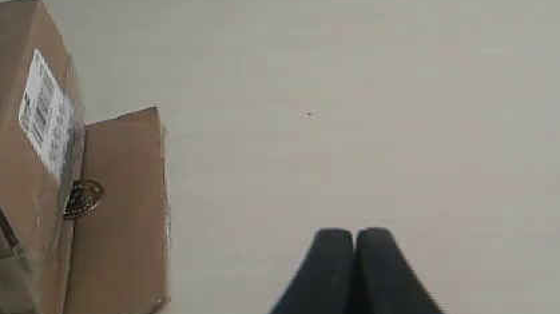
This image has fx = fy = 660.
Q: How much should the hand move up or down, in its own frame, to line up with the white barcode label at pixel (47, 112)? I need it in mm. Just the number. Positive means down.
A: 61
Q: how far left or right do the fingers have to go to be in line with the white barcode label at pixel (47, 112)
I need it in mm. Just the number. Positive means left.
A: 160
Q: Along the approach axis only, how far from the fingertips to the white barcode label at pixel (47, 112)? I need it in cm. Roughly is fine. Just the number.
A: 23
